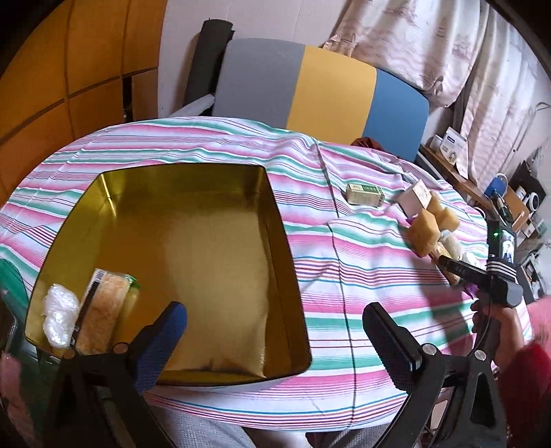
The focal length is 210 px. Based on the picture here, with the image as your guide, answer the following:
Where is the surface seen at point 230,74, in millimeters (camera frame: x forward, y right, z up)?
(765, -208, 801)

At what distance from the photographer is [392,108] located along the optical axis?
801 mm

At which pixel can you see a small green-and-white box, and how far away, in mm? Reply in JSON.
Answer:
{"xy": [364, 194], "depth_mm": 358}

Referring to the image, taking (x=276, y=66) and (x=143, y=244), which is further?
(x=276, y=66)

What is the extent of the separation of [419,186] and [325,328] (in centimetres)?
38.8

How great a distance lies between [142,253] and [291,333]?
7.78 inches

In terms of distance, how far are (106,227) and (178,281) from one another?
0.154 m

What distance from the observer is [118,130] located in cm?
43.8

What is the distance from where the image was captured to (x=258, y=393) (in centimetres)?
15.5

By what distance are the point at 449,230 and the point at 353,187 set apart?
27.3 centimetres

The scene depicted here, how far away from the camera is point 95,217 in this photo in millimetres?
239

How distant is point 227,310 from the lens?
0.205 m

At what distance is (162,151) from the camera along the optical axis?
38.5 cm

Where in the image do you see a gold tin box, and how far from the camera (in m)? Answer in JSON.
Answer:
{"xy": [114, 193], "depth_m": 0.272}

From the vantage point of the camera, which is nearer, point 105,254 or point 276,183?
point 105,254

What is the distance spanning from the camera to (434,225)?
0.974 feet

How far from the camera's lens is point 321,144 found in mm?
499

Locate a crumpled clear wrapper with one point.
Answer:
[59,314]

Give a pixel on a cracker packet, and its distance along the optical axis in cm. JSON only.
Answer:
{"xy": [100, 307], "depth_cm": 14.4}

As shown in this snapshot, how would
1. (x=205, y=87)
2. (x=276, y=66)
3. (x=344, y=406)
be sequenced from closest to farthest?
(x=344, y=406), (x=276, y=66), (x=205, y=87)

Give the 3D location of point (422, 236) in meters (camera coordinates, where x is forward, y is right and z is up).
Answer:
(0.317, 0.271, 0.009)
